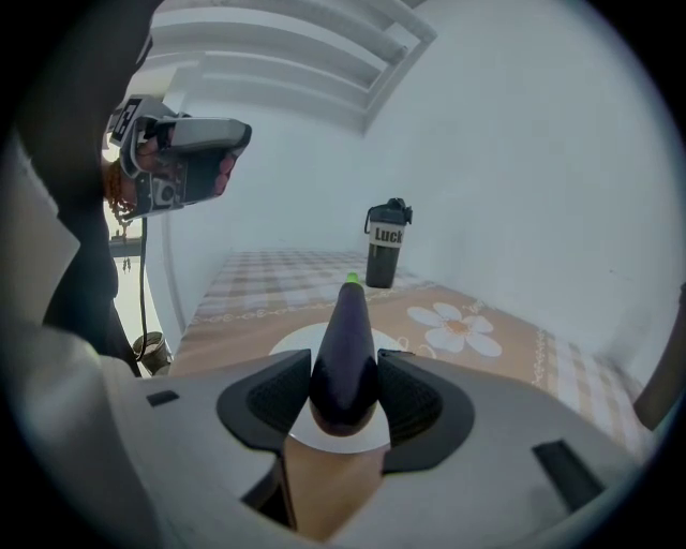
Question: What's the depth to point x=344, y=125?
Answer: about 28.1 inches

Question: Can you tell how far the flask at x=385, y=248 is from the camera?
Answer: about 14.1 inches

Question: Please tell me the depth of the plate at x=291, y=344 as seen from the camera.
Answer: about 6.8 inches

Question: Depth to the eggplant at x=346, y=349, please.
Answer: about 4.3 inches

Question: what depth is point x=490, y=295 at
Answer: about 13.6 inches

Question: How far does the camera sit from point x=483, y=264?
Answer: about 14.3 inches

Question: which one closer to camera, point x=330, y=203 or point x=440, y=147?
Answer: point x=440, y=147

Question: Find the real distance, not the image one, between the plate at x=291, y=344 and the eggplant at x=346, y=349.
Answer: about 3.7 inches

